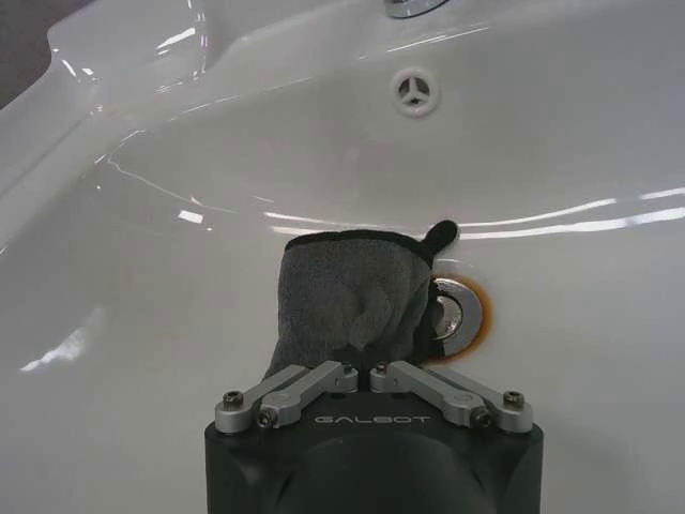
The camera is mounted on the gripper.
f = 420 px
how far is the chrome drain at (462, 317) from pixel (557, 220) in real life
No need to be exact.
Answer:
8 cm
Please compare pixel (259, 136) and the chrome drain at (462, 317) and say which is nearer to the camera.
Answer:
the chrome drain at (462, 317)
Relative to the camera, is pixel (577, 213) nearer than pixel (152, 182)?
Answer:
yes
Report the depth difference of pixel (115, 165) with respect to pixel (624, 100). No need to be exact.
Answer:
13 cm
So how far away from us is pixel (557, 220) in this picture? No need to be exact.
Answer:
25 cm
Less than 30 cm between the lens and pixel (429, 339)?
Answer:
yes
